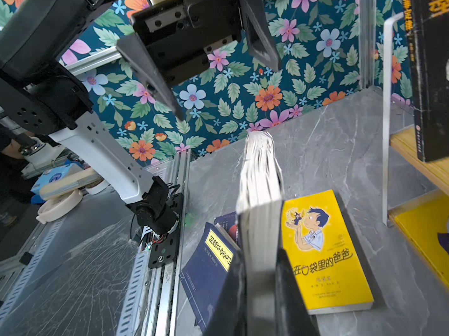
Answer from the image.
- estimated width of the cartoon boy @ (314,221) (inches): 2
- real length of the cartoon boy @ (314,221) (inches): 3
